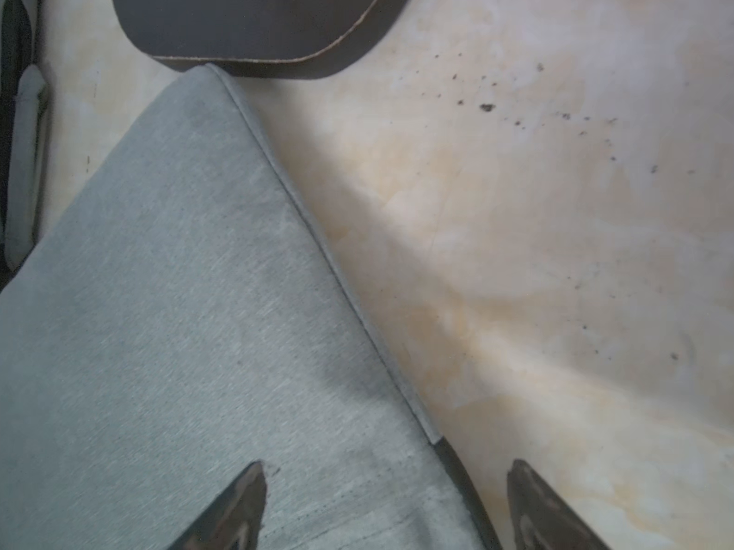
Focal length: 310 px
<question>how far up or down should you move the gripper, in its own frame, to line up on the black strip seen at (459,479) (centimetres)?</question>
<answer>down by 2.2 cm</answer>
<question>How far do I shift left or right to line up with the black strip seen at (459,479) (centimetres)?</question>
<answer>right by 2.5 cm</answer>
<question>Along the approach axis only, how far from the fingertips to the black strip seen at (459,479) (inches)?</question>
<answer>roughly 0.4 in</answer>
